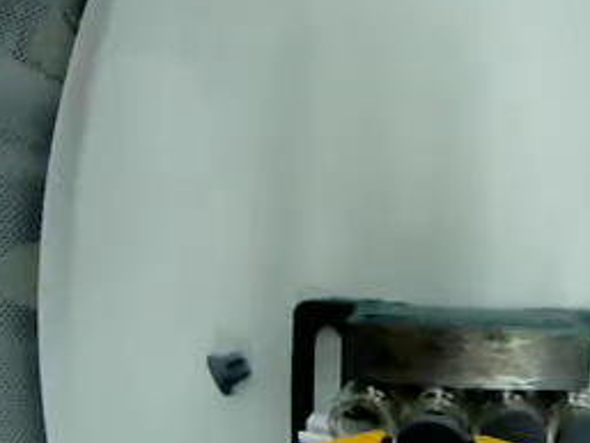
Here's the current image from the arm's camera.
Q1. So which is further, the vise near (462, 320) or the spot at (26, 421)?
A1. The spot at (26, 421)

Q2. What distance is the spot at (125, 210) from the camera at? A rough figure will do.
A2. Approx. 0.23 m

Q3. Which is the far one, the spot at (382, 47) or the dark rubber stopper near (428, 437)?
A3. The spot at (382, 47)

